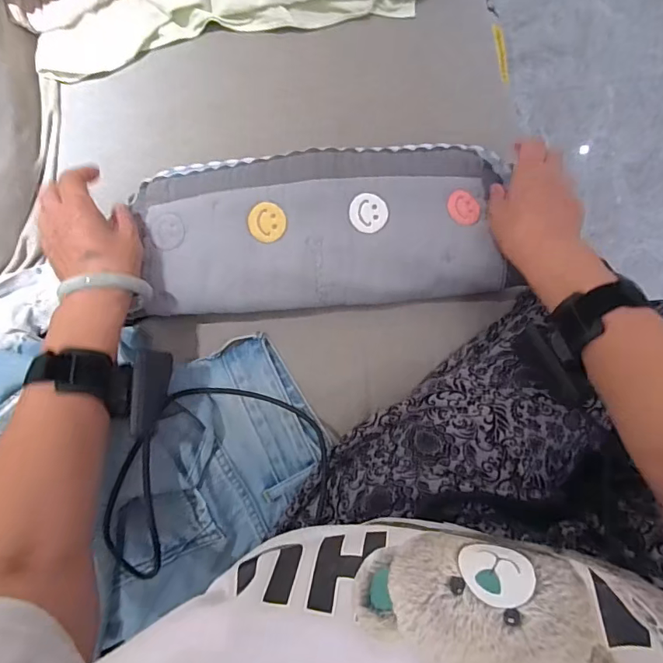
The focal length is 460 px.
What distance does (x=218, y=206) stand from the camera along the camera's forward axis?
431mm

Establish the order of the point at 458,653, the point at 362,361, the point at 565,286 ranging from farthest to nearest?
the point at 362,361 > the point at 565,286 > the point at 458,653

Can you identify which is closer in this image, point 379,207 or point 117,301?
point 117,301

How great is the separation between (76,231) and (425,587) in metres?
0.36

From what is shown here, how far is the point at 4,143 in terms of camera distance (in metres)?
0.47

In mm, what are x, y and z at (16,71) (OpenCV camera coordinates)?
(-325, -270, 488)

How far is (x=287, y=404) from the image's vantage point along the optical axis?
1.483 feet

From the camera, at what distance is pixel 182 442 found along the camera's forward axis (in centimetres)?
43.4

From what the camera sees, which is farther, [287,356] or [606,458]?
[287,356]

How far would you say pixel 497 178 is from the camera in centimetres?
44.1

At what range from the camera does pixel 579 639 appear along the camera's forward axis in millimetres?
170

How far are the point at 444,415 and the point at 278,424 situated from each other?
0.16m

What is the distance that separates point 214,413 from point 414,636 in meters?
0.30

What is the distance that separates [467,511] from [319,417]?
6.39 inches

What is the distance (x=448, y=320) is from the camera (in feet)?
1.52

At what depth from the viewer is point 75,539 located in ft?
1.01

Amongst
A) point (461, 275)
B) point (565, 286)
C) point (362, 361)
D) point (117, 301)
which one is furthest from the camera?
point (362, 361)

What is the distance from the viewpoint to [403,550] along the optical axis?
20.9 centimetres

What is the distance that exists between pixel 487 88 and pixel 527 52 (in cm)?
61.3

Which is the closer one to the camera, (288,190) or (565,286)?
(565,286)

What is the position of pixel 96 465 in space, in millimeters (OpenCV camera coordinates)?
(-170, 97, 342)

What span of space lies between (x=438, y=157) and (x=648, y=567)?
37.8 cm

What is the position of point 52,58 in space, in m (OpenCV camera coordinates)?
(-0.307, -0.302, 0.520)
